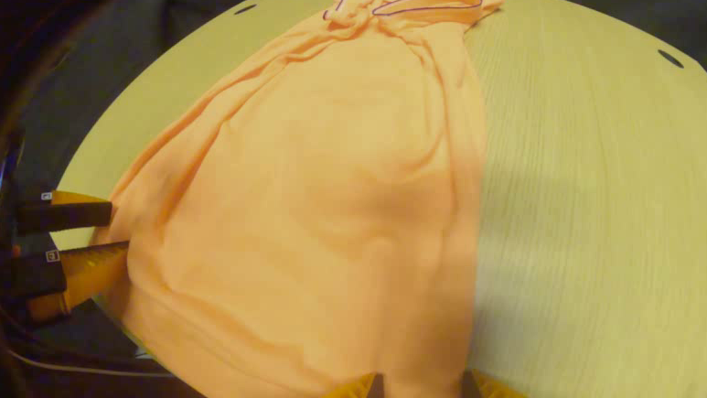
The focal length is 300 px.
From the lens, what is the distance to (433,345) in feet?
0.38

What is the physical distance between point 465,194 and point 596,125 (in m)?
0.13

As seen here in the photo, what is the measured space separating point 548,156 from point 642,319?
0.414 feet

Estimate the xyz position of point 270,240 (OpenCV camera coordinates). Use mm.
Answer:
(-47, 24, 159)

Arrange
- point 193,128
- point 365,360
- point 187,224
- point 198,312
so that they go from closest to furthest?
point 365,360, point 198,312, point 187,224, point 193,128

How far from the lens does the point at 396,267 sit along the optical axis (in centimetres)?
13.6

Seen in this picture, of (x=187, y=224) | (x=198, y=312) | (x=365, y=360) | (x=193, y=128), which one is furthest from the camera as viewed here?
(x=193, y=128)

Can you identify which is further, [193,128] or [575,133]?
[193,128]

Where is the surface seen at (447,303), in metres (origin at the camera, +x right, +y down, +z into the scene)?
(0.043, 0.055, 0.123)

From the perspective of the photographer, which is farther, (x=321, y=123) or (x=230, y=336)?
(x=321, y=123)

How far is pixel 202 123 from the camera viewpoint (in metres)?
0.22

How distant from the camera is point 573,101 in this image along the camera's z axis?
0.562 feet

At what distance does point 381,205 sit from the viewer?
0.15 meters

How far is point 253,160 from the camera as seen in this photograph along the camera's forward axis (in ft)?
0.62

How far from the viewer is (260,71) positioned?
0.25 m

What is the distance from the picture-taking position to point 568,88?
18.0cm

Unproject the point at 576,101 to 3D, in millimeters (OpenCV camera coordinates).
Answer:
(165, -100, 171)

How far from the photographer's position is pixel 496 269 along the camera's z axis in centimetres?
12.5

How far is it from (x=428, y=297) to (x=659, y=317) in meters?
0.14

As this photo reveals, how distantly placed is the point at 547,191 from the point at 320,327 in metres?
0.15

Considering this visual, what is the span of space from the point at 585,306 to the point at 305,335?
14.5 cm

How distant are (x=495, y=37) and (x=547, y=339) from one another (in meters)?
0.31
